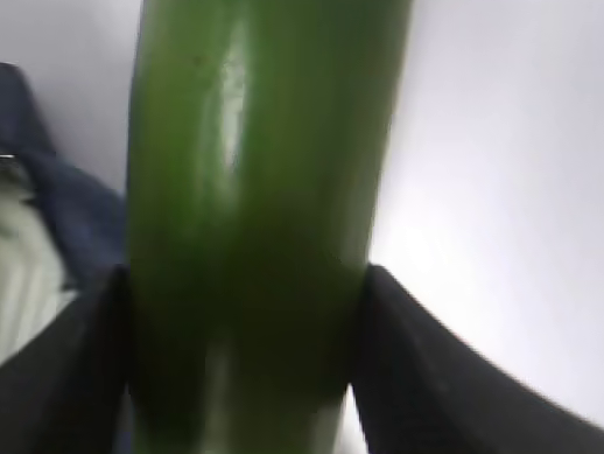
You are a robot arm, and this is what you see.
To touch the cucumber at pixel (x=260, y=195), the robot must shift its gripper 0.3 cm right, 3.3 cm up and 1.5 cm back.
